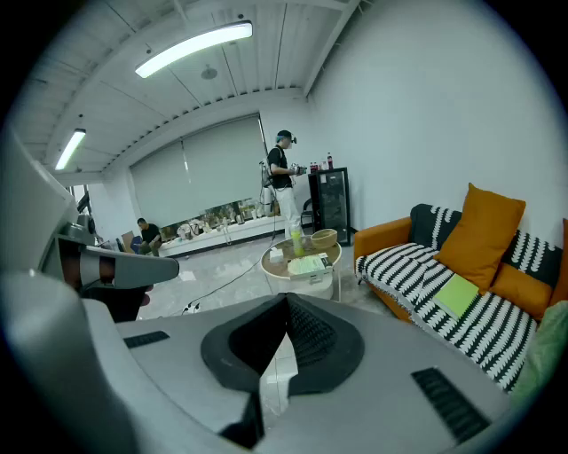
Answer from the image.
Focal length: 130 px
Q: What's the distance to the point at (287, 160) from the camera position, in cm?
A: 239.3
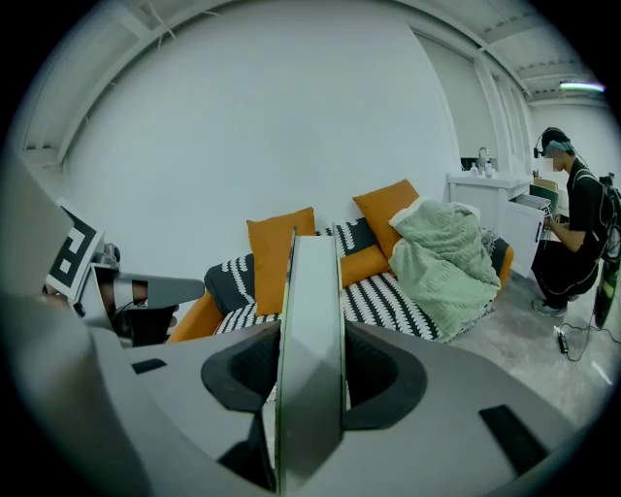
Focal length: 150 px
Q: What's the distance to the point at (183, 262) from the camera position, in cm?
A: 84.6
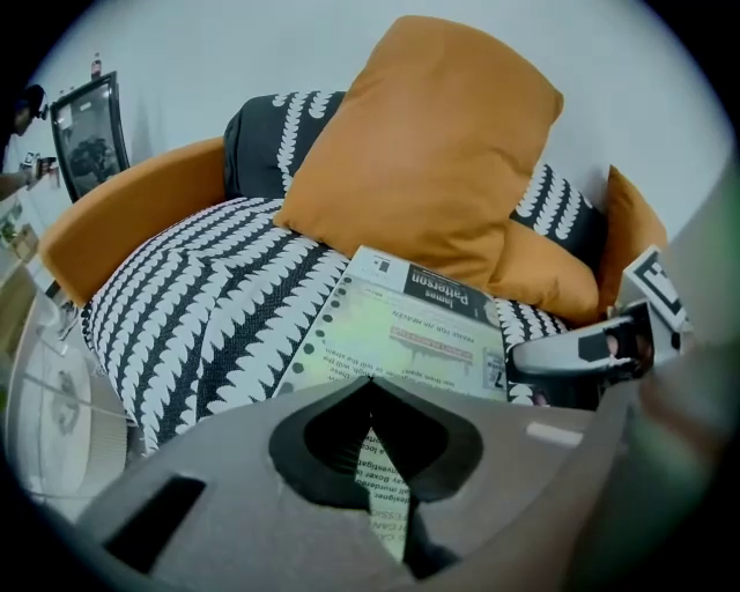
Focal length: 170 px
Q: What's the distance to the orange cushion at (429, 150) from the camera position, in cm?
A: 16.0
